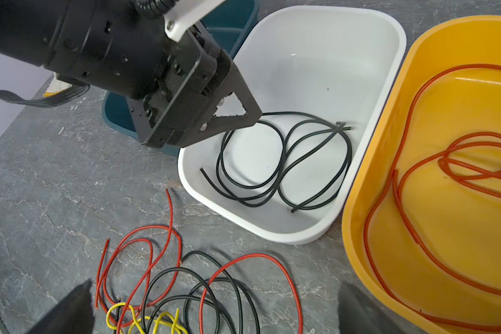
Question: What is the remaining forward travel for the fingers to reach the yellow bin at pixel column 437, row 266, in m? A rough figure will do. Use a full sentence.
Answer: To be level with the yellow bin at pixel column 437, row 266, the gripper must still advance 0.09 m.

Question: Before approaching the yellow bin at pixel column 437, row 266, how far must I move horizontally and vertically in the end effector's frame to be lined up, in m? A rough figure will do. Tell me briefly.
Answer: It's 0.18 m right and 0.10 m down.

